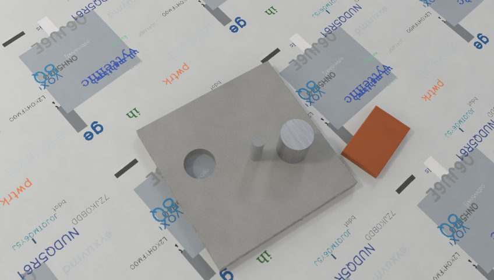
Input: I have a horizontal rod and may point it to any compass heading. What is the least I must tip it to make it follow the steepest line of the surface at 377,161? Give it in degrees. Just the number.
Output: 0
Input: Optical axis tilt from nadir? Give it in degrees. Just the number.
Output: 23
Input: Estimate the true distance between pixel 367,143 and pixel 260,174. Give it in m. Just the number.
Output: 0.090
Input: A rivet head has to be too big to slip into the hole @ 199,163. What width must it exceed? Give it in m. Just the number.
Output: 0.024
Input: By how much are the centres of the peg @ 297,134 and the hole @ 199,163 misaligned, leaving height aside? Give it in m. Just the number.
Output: 0.072
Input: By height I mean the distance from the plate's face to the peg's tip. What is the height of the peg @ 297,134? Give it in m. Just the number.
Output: 0.029
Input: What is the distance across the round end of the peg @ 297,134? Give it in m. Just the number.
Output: 0.024
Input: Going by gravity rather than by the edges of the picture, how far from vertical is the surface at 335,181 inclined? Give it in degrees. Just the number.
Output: 90
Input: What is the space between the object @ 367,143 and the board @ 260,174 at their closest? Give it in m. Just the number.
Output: 0.006
